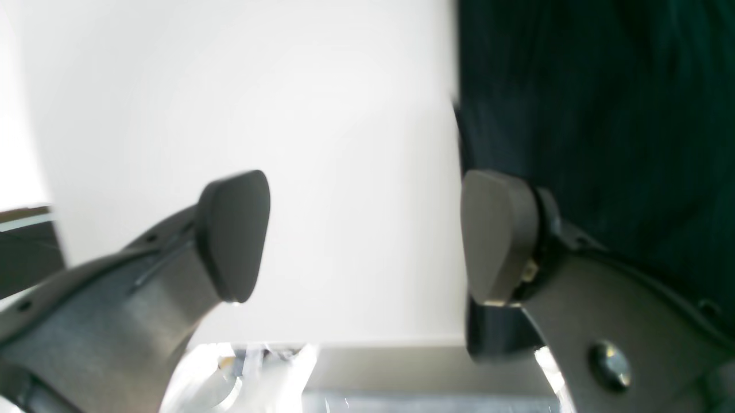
(1) Say the depth of the t-shirt @ (597, 115). Report lengths in metres. Leave out the unit.
Solution: 0.198
(2) Say the depth of the spot at (415, 292). Report lengths in metres. Leave out the unit.
Solution: 0.230
(3) Say the depth of the spot at (417, 207). Report lengths in metres. Leave out the unit.
Solution: 0.221
(4) Say the depth of the spot at (376, 165). Report lengths in metres. Leave out the unit.
Solution: 0.221
(5) Say the depth of the spot at (432, 245). Report lengths in metres. Leave out the unit.
Solution: 0.223
(6) Say the depth of the spot at (595, 86). Report lengths in metres. Leave out the unit.
Solution: 0.195
(7) Which is the far one, the spot at (438, 194) or the spot at (110, 207)?
Solution: spot at (110, 207)
